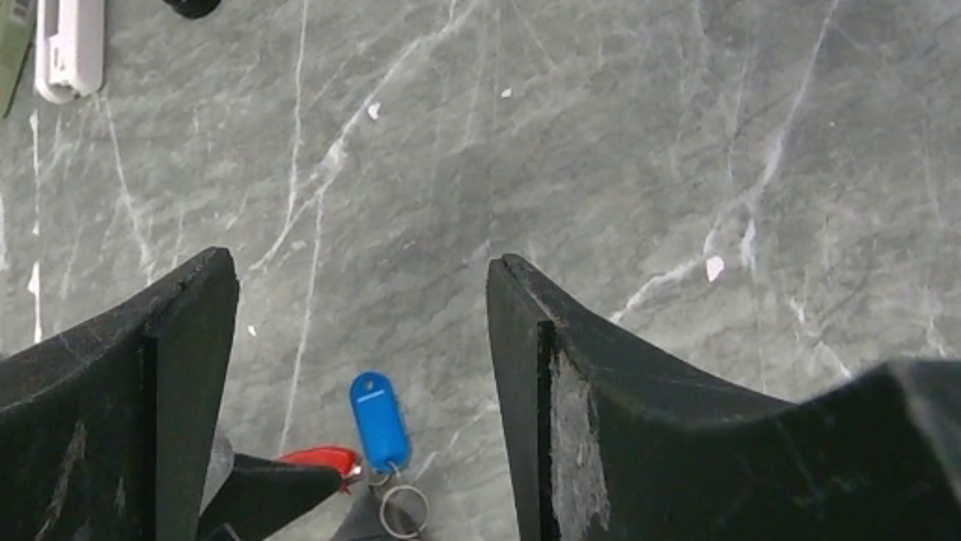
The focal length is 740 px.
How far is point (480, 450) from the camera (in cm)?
34.3
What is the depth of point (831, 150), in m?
0.317
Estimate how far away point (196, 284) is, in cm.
12.1
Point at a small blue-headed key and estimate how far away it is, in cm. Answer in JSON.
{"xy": [372, 398], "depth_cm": 36.8}
